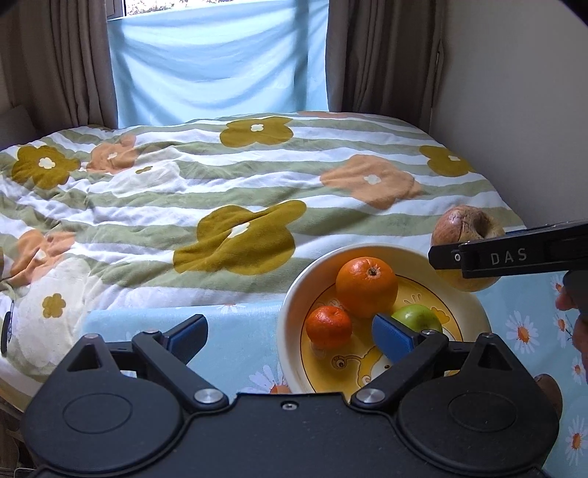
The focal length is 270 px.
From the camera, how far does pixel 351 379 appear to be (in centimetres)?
20.7

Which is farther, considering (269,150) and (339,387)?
(269,150)

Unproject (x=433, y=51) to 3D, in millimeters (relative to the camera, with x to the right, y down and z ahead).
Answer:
(686, -965, 892)

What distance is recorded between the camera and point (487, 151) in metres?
0.85

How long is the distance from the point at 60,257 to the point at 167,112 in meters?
1.01

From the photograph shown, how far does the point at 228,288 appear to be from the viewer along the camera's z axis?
48.2 cm

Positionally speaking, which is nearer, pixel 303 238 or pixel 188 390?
pixel 188 390

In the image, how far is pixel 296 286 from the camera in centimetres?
23.6

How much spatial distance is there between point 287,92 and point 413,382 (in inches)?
58.28

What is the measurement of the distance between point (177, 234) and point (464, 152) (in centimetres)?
119.7

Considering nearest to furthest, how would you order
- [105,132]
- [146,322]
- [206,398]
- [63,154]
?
1. [206,398]
2. [146,322]
3. [63,154]
4. [105,132]

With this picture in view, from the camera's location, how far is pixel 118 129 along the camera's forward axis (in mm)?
1014

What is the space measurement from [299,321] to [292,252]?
32.1cm

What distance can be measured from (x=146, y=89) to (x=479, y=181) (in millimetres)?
1538

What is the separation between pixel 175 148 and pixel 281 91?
2.375 ft

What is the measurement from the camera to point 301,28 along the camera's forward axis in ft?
3.29

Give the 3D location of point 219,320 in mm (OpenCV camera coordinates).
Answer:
(-67, 63, 252)

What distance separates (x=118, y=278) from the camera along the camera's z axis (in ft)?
1.63

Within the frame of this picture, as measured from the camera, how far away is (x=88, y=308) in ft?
1.47

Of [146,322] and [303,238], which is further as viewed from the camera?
[303,238]

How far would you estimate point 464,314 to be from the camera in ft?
0.75

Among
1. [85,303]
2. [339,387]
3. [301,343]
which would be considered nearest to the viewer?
[339,387]

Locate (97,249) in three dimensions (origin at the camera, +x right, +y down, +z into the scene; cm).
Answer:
(-48.3, -1.3, 56.8)
